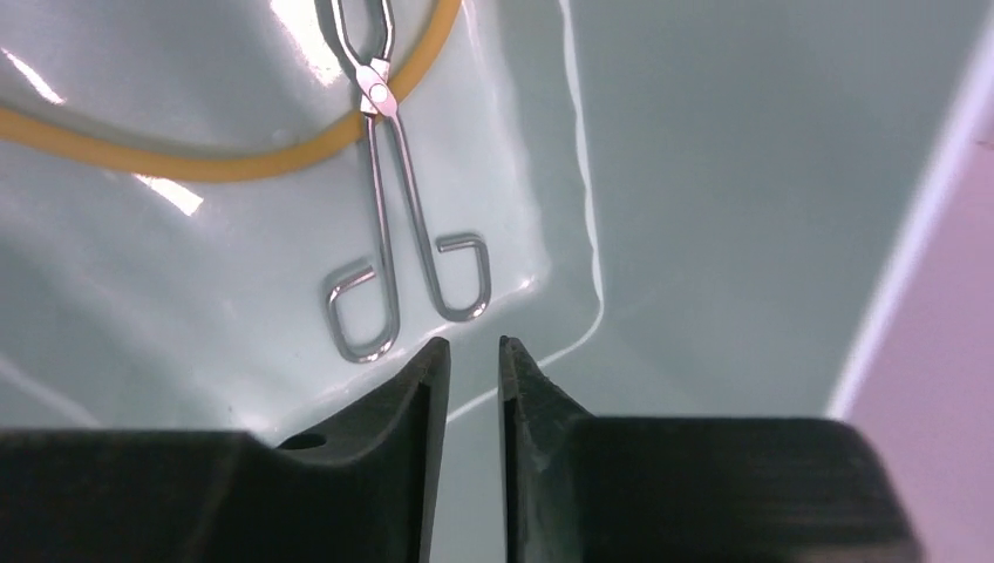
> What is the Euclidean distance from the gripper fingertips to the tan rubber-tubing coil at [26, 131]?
5.3 in
